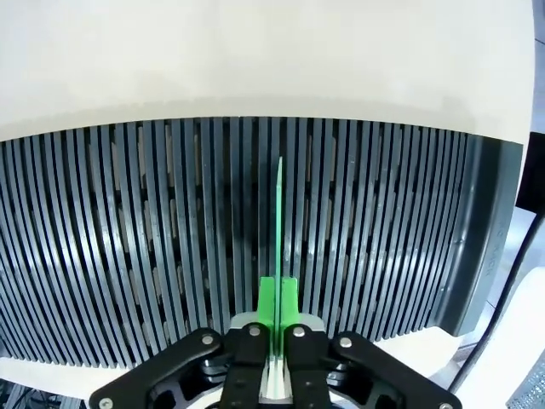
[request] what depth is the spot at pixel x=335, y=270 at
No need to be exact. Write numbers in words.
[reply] Two hundred six millimetres.
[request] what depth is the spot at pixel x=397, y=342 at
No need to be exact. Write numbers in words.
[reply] Two hundred seventy-six millimetres.
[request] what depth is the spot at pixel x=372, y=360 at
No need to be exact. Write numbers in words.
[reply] Eighty-seven millimetres.
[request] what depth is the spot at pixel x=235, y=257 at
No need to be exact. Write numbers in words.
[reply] One hundred eighty-six millimetres.
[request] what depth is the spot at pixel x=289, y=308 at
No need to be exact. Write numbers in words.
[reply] One hundred twenty-two millimetres.
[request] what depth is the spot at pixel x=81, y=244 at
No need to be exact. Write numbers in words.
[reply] One hundred sixty-six millimetres.
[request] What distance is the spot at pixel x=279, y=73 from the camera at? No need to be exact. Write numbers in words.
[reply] One hundred seventy-four millimetres.
